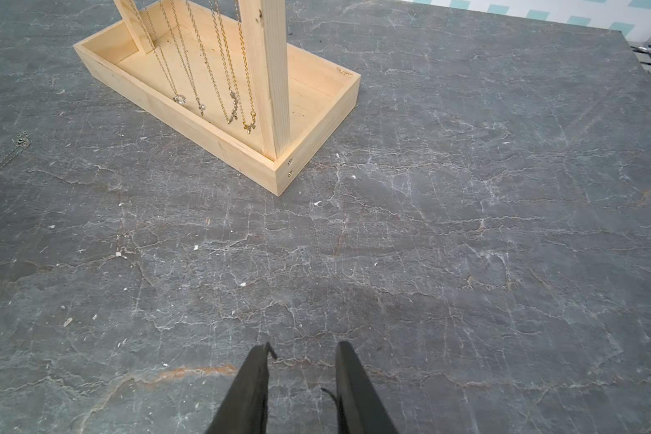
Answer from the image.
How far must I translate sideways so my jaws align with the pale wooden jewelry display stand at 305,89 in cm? 0.3 to the right
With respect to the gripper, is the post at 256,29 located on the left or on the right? left
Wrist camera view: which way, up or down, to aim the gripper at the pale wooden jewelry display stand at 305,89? up
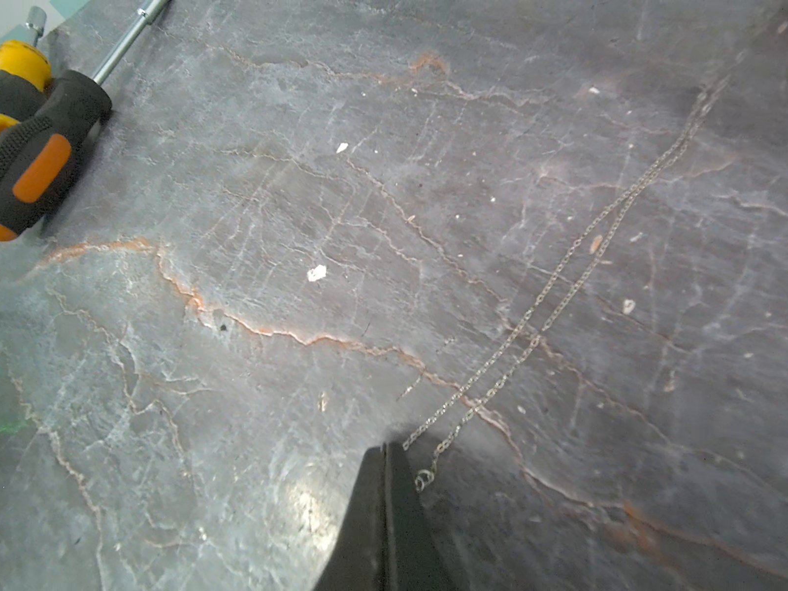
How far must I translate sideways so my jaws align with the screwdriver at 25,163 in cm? 18.3 to the left
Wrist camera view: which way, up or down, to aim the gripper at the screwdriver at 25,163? up
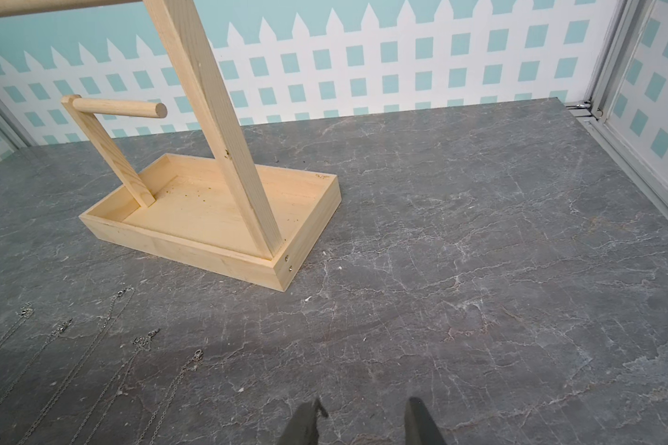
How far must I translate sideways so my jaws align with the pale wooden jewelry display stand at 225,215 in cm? 18.9 to the left
